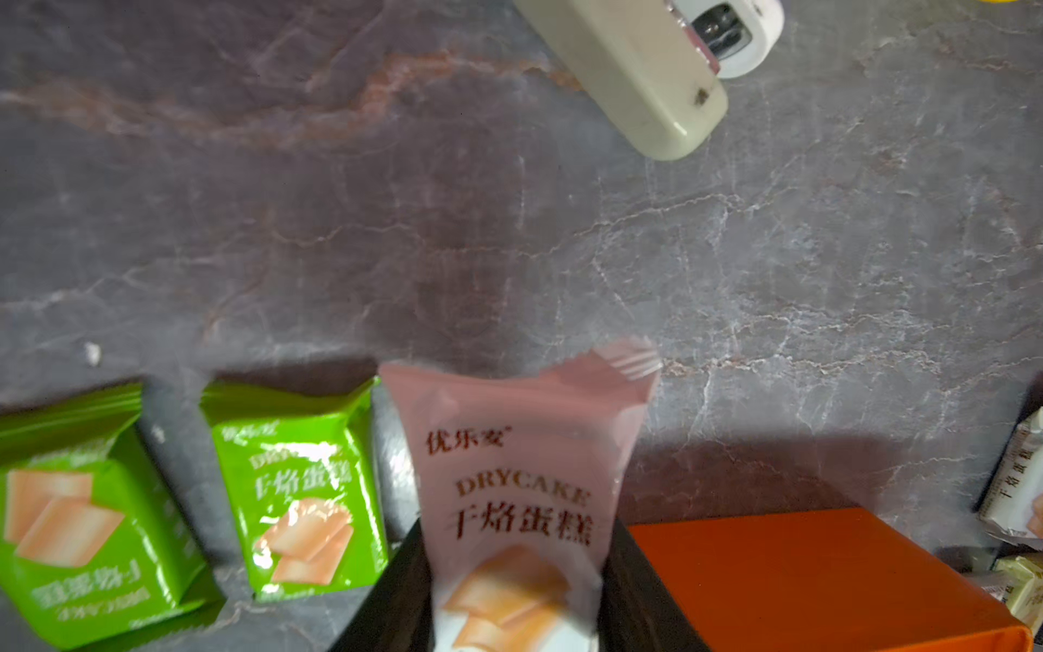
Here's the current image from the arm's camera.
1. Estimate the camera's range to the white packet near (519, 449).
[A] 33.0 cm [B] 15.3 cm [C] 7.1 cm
C
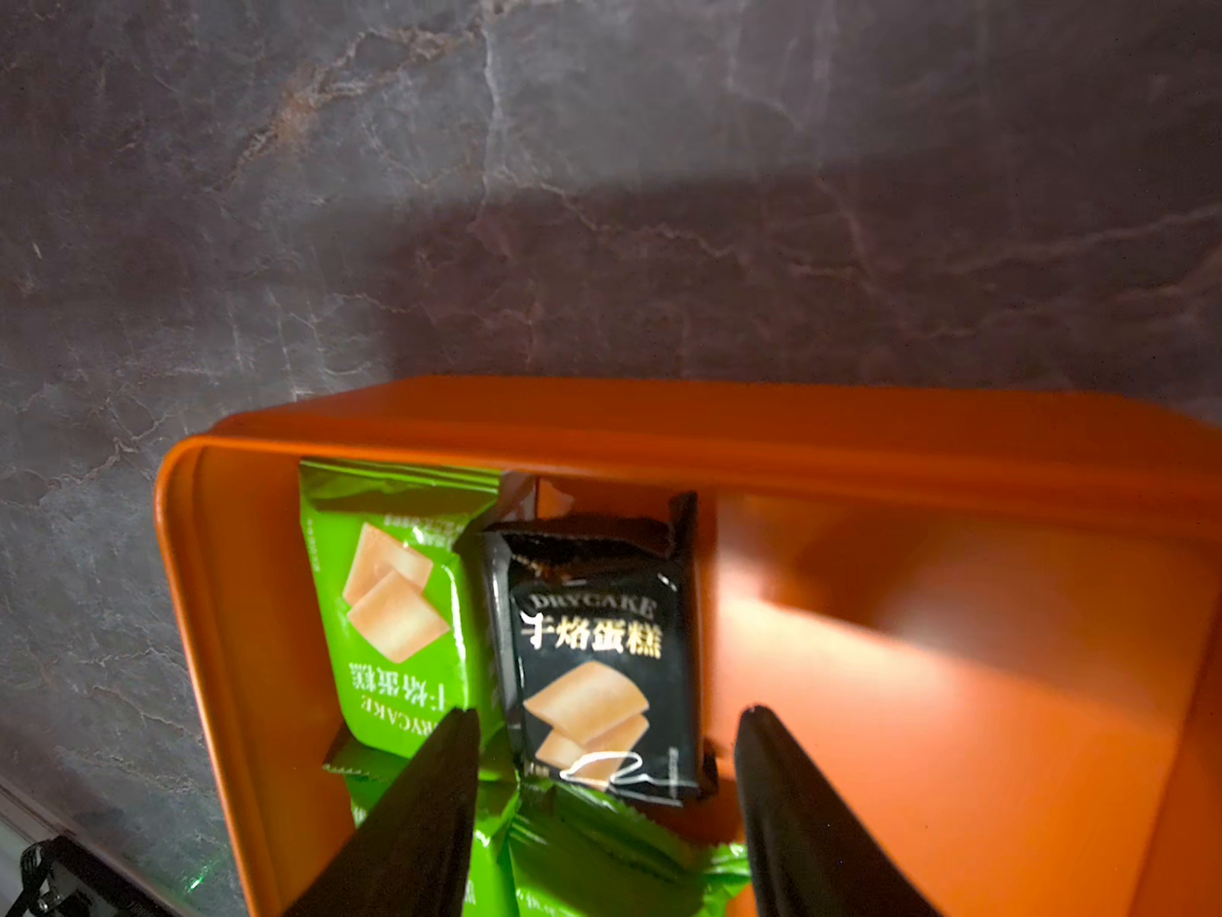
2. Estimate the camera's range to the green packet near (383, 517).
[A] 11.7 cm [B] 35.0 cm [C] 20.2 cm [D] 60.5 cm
A
